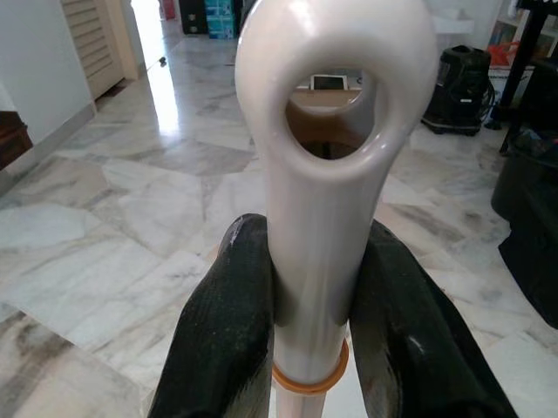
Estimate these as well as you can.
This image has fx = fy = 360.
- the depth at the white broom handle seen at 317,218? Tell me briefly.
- 63 mm, roughly.
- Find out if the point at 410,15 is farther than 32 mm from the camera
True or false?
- True
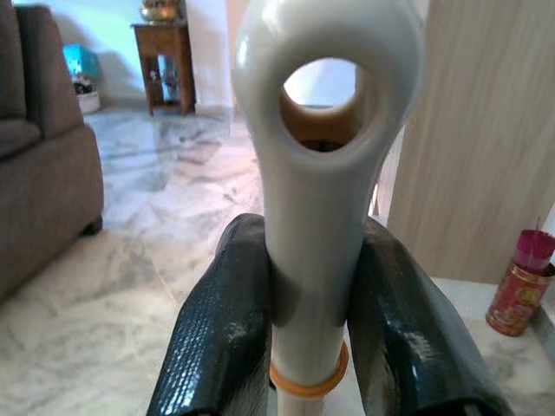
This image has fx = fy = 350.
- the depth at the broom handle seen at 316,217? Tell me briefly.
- 64 mm, roughly.
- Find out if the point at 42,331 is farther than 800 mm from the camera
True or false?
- True
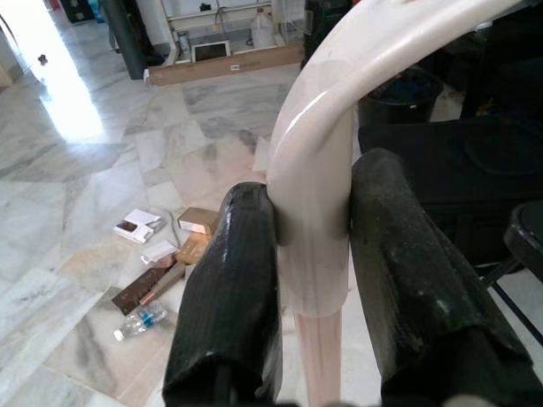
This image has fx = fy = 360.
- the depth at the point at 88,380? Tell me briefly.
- 872 mm, roughly.
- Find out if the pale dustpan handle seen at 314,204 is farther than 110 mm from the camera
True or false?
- False
